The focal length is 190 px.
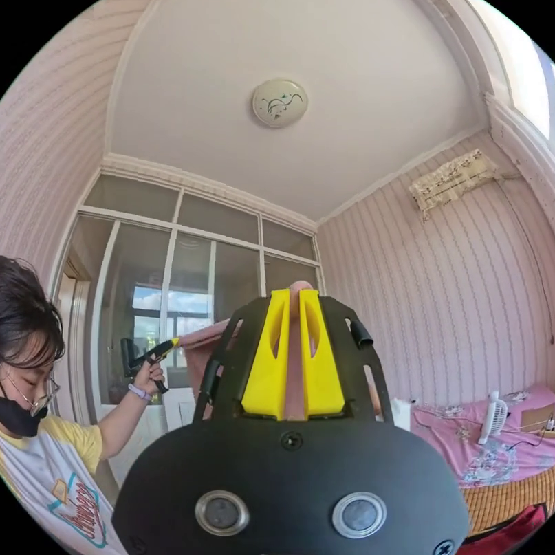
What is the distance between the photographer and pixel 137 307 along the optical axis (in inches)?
58.63

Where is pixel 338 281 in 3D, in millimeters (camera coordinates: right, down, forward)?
(878, 54, 2679)

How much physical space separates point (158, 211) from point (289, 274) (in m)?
1.840

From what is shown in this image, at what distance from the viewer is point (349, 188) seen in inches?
94.99

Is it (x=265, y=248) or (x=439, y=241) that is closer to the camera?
(x=439, y=241)

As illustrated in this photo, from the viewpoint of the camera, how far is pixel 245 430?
0.045 metres

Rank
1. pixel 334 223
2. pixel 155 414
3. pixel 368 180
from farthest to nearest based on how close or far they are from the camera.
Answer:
pixel 334 223 > pixel 368 180 > pixel 155 414

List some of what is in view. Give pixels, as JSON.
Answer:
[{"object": "garment", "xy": [199, 341]}, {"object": "pink sheet", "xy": [512, 458]}, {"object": "small fan", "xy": [492, 416]}]

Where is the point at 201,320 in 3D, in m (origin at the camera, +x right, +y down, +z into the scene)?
(-0.738, 0.405, 1.751)

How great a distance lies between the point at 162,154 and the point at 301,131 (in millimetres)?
1608

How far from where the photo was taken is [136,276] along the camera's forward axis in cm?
156.8

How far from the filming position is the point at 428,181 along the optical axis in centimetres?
143.5

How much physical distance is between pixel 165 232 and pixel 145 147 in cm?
110.0

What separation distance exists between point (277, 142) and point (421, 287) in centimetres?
219.1

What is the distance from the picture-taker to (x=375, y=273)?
2.197 m

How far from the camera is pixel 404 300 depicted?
182.4 cm

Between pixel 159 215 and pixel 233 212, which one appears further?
pixel 233 212

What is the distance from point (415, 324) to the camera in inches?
65.79
